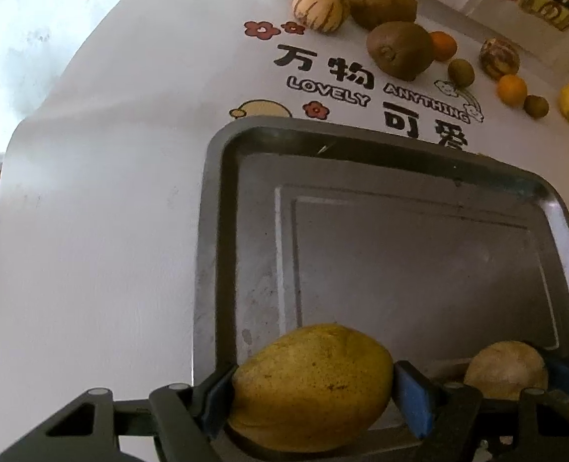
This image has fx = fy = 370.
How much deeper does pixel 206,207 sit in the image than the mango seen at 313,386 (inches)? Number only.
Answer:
3.0
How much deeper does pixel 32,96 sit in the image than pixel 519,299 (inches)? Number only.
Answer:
13.6
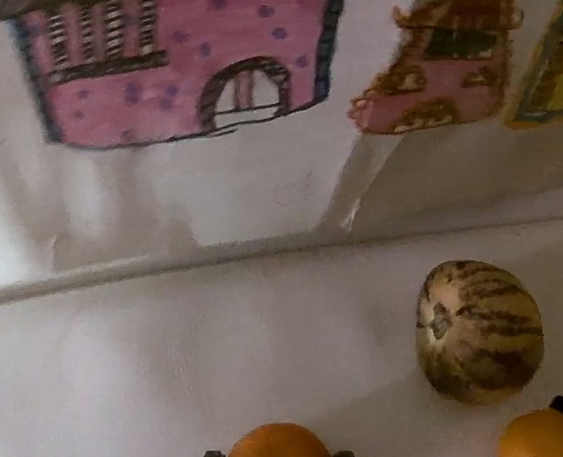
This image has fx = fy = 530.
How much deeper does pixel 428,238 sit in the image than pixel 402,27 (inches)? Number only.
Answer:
4.1
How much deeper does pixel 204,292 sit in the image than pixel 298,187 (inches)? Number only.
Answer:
1.3
